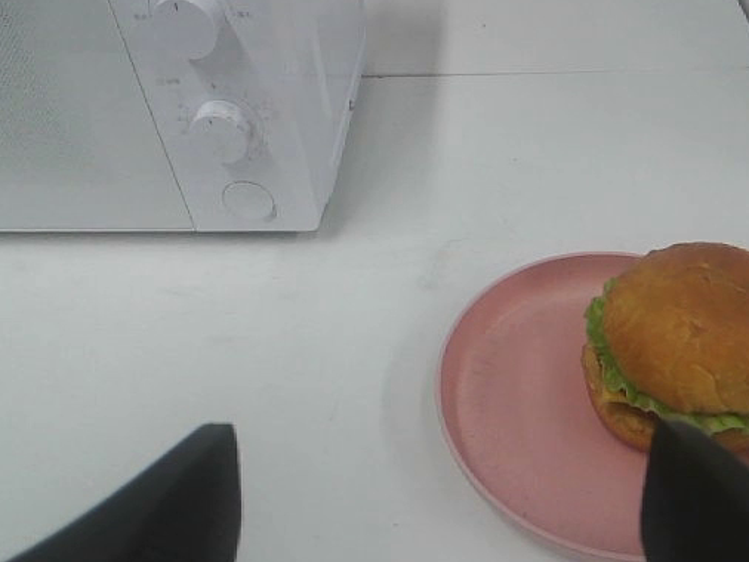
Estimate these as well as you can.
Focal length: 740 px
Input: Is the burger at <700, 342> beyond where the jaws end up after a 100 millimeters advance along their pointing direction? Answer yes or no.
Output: yes
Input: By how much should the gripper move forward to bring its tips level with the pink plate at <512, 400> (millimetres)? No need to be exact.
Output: 282
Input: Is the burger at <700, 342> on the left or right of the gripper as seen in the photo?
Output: right
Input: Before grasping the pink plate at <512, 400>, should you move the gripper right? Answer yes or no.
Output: yes
